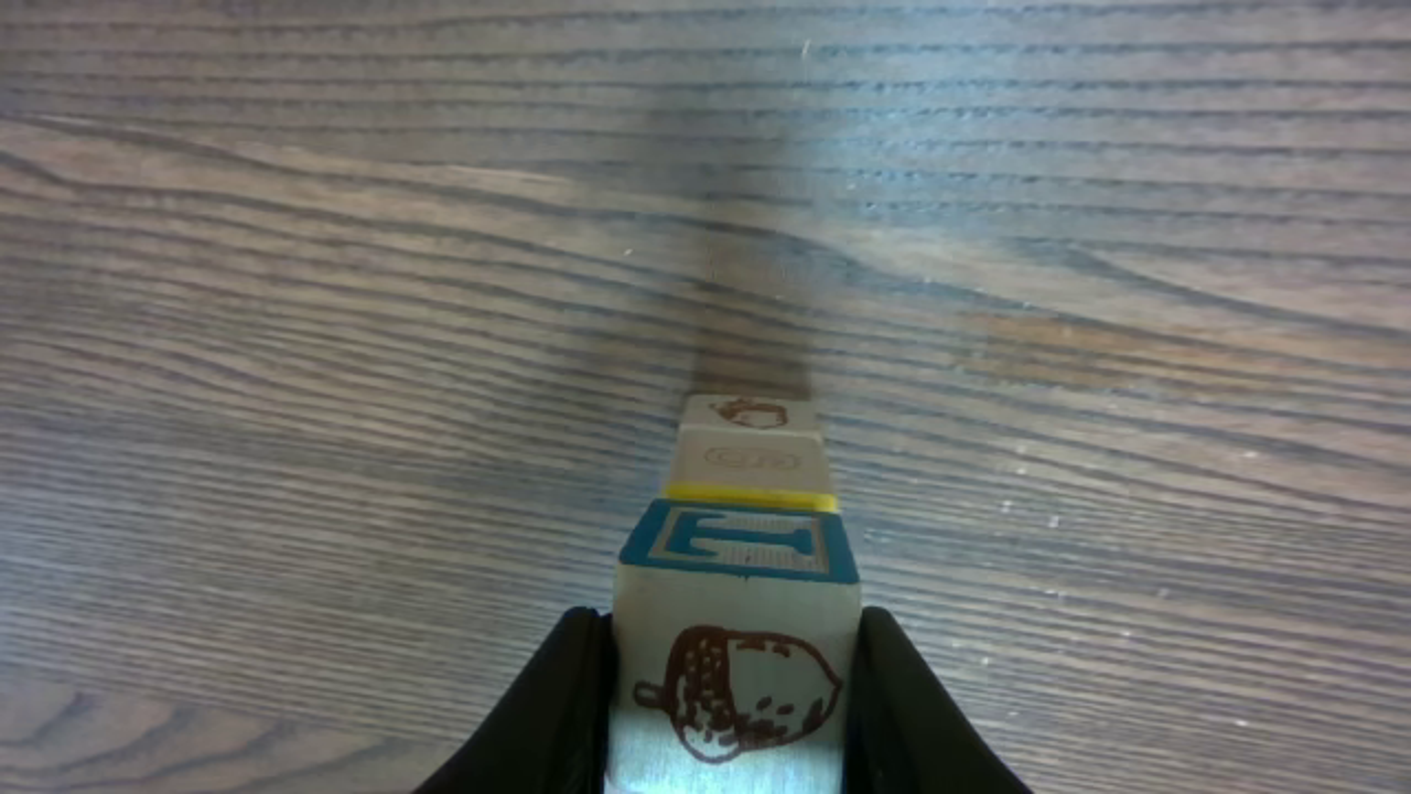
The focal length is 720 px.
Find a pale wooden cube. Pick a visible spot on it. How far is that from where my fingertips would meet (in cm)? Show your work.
Where the fingertips would meet: at (700, 652), depth ≈ 9.5 cm
Pale wooden cube: at (717, 411), depth ≈ 16.8 cm
Ahead = object depth - fingertip depth = 16.8 - 9.5 = 7.3 cm
Right of the fingertips ≈ 0.3 cm
Down from the fingertips ≈ -3.1 cm
Distance = sqrt(ahead^2 + right^2 + down^2) = sqrt(7.3^2 + 0.3^2 + (-3.1)^2) = 7.9 cm
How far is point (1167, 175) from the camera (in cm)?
16.2
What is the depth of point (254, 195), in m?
0.17
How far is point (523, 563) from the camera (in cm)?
19.6
